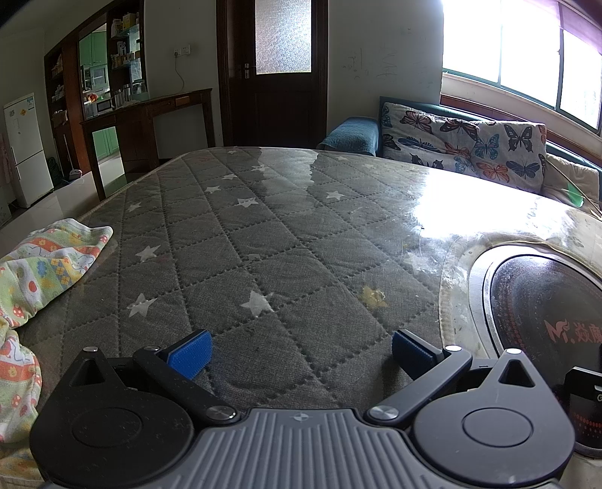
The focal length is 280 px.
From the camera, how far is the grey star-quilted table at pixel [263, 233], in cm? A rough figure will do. 25cm
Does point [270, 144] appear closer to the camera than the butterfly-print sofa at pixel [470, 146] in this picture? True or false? false
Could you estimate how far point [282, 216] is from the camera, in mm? 275mm
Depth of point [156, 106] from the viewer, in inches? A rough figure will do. 55in
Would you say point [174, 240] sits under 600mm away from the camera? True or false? true
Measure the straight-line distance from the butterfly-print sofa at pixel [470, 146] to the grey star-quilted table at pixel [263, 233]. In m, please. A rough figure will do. 1.62m
